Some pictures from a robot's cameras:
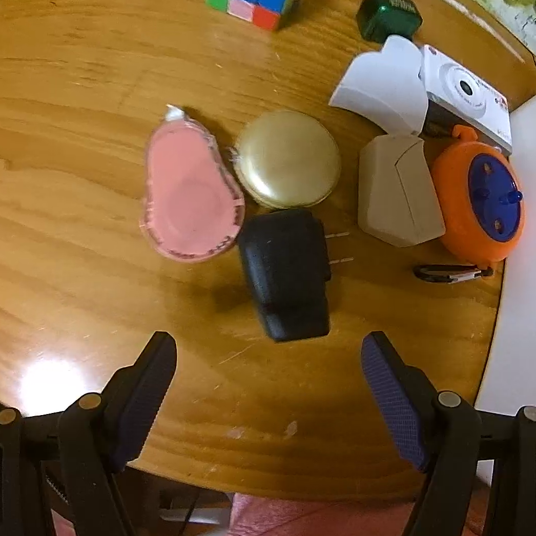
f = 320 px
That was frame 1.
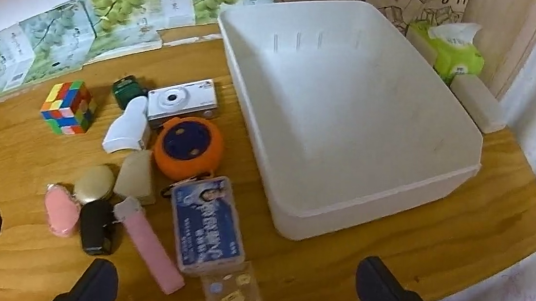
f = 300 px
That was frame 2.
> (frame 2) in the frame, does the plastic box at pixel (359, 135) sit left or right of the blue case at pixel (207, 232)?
right
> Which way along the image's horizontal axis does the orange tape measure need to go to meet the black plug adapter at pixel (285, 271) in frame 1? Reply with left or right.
left
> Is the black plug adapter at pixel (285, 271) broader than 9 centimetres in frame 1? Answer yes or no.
No
